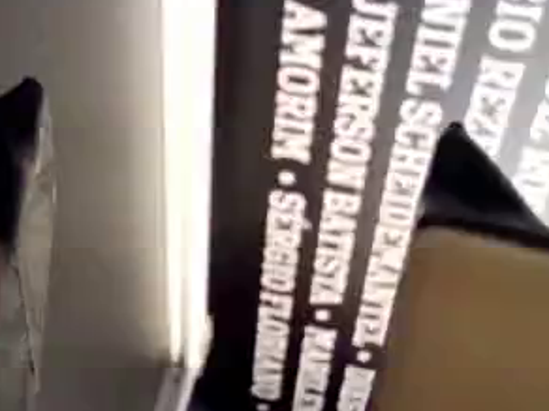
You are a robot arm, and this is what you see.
Tell me the distance from the viewpoint to point [245, 304].
approximately 90.5 cm

How far from the camera would you say point [314, 126] is?
approximately 72.5 cm

Depth check: is point [239, 301] in front of point [499, 83] from the camera's point of view?
no

So how far away from us is point [245, 15] in this picture?
approximately 65.9 cm

Check whether point [523, 27] lies at a greater depth than point [309, 303].
no

Distance between point [245, 304] and point [309, 303] please
approximately 6.0 cm

